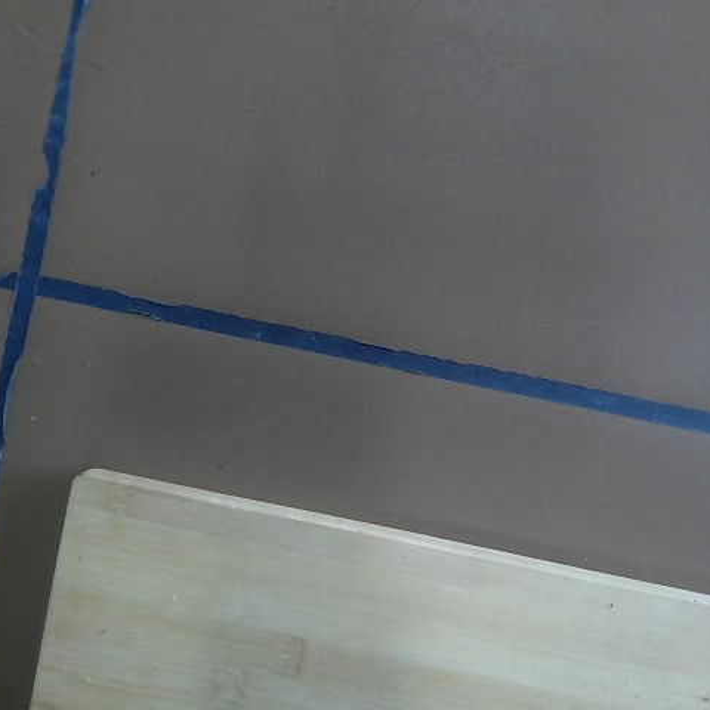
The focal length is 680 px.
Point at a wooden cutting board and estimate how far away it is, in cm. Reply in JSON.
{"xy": [197, 599], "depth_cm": 31.4}
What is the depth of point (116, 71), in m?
0.326
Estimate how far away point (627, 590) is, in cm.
31.4
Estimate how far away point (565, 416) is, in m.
0.326
